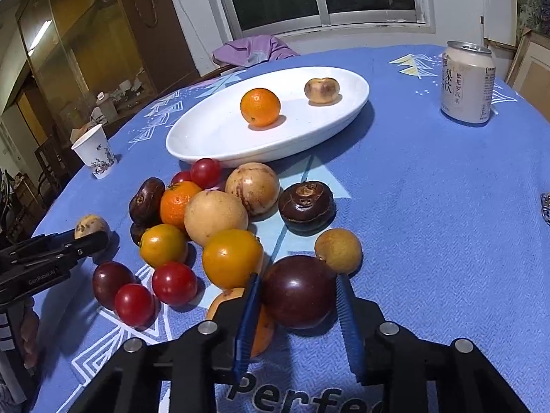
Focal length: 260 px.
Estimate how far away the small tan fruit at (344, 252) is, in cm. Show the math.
Real size ≈ 2.9 cm
Endpoints: (321, 234), (360, 265)
Apparent size = √((360 - 321)² + (265 - 234)²) = 50 px
Depth = focal length · real size / apparent size = 260 · 2.9 / 50 = 15.1 cm
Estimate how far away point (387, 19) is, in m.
1.03
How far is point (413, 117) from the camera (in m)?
0.26
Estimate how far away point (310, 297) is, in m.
0.11
